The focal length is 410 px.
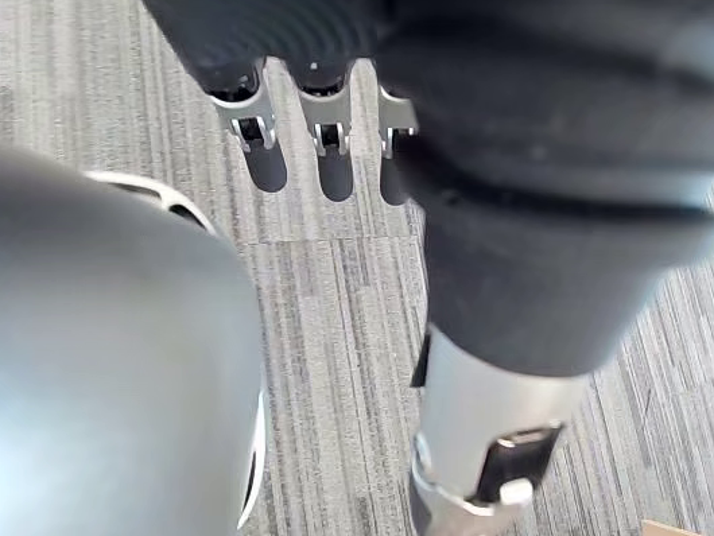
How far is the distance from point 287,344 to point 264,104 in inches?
21.15

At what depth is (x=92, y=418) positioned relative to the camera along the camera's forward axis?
3.98 inches

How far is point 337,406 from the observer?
24.94 inches

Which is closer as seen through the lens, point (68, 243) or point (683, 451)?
point (68, 243)

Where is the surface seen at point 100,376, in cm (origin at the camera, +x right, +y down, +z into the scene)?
(-6.3, 2.7, 10.6)

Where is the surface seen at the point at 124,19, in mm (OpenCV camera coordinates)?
(-330, -355, 616)

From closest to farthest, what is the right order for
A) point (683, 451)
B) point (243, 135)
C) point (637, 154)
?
point (637, 154)
point (243, 135)
point (683, 451)

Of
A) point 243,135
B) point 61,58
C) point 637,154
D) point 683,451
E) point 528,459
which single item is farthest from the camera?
point 683,451

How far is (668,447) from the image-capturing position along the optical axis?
0.973 m

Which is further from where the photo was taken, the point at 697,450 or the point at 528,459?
the point at 697,450

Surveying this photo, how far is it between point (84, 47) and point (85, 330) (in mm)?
645

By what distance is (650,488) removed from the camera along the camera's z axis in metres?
0.912

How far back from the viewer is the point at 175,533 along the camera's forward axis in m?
0.118

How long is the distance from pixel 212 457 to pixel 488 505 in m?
0.089

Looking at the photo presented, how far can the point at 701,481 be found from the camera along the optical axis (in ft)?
3.302

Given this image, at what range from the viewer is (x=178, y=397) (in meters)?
0.115

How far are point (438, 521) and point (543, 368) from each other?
0.067 metres

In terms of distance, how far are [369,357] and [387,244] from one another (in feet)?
0.661

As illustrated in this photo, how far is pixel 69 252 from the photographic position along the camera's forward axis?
11.3cm

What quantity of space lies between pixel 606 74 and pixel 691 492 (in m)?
1.390

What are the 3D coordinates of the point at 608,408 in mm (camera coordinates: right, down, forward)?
(581, 325, 902)

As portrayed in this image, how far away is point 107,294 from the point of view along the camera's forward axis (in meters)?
0.117

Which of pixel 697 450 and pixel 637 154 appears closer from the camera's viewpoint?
pixel 637 154
